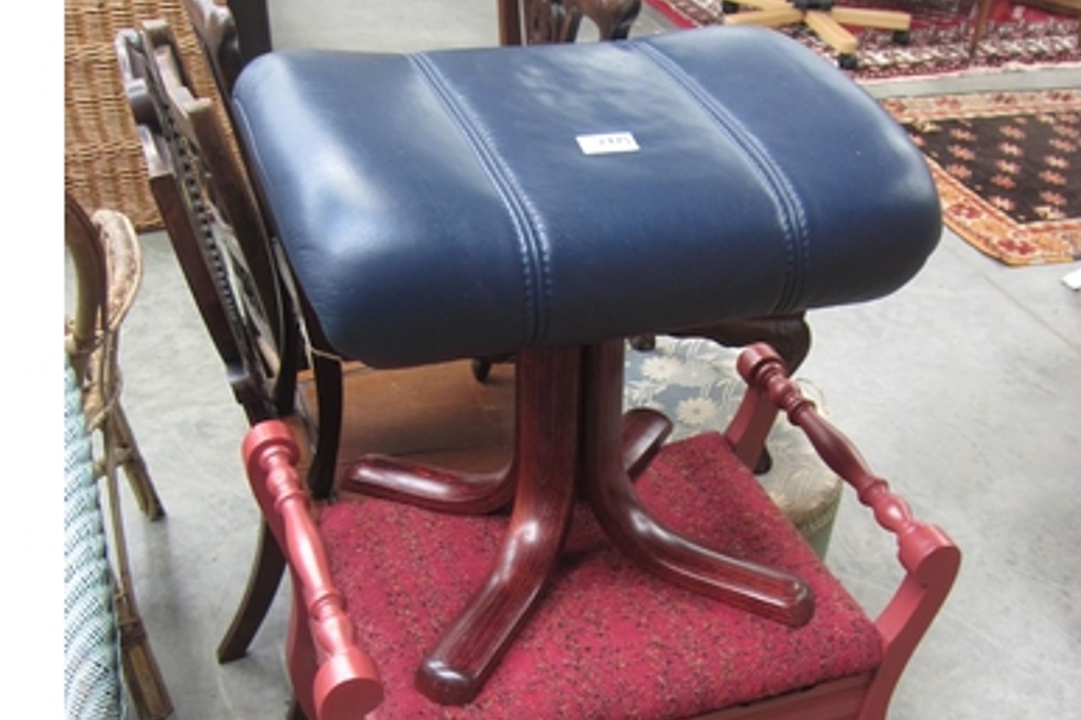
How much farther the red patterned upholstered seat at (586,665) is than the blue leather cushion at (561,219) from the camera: 0.7 feet.
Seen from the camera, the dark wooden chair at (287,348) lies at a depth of 4.9 feet.
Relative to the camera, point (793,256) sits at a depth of 3.7 feet.
